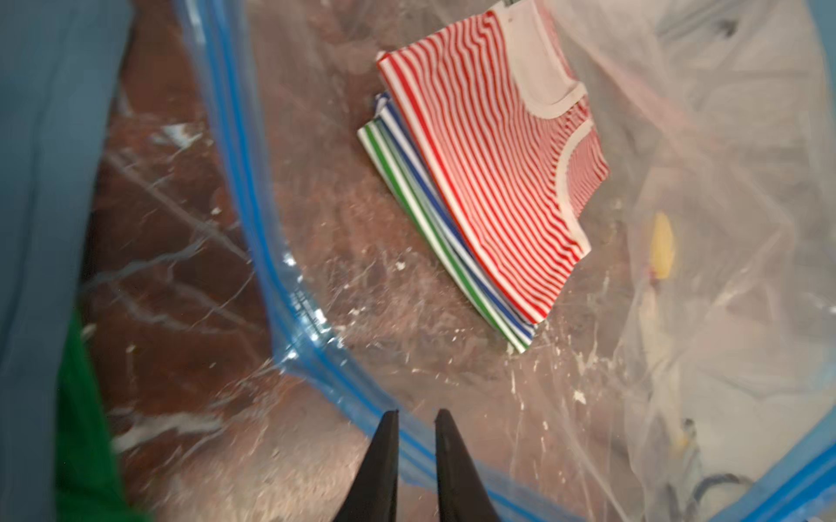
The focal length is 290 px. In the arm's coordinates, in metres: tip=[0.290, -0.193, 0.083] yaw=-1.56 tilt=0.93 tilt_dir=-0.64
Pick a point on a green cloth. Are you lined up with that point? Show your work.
Green cloth: at (91, 499)
Going straight down, the gripper lands at: (326, 390)
Gap right in the image: about -0.079 m
Gap up in the image: about -0.021 m
Image right, in the arm's axes = (cos(yaw), sin(yaw)) = (cos(-1.56), sin(-1.56)) = (0.011, -1.000)
Image up, in the arm's axes = (-sin(yaw), cos(yaw)) = (1.000, 0.011)
Move = gap right * image right + gap up * image up = -0.079 * (0.011, -1.000) + (-0.021) * (1.000, 0.011) = (-0.022, 0.079) m
Goal = tip + move = (0.290, -0.193) + (-0.022, 0.079) = (0.268, -0.114) m
Distance to move = sqrt((-0.022)^2 + 0.079^2) = 0.082 m
Lined up (within 0.02 m)? 0.082 >= 0.02, so no
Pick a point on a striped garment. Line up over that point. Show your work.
Striped garment: at (506, 138)
Going straight down, the gripper lands at: (326, 390)
Gap right in the image: about 0.122 m
Gap up in the image: about 0.168 m
Image right, in the arm's axes = (cos(yaw), sin(yaw)) = (cos(-1.56), sin(-1.56)) = (0.011, -1.000)
Image up, in the arm's axes = (-sin(yaw), cos(yaw)) = (1.000, 0.011)
Move = gap right * image right + gap up * image up = 0.122 * (0.011, -1.000) + 0.168 * (1.000, 0.011) = (0.169, -0.120) m
Goal = tip + move = (0.290, -0.193) + (0.169, -0.120) = (0.459, -0.313) m
Distance to move = sqrt(0.169^2 + (-0.120)^2) = 0.207 m
Lined up before moving (within 0.02 m)? 0.207 >= 0.02, so no
